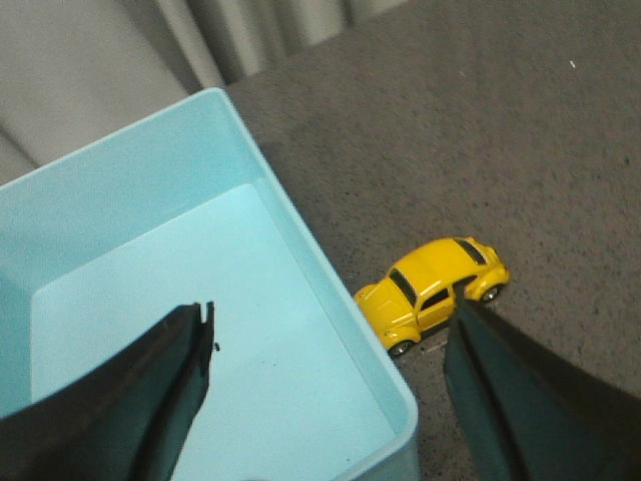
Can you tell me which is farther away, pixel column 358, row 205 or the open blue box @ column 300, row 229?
pixel column 358, row 205
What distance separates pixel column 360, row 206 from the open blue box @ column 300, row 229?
~0.148 m
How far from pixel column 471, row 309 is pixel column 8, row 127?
~0.587 m
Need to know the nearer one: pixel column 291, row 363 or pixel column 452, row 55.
pixel column 291, row 363
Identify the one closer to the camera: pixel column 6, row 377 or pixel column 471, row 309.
pixel column 471, row 309
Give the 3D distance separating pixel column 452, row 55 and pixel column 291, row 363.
~0.359 m
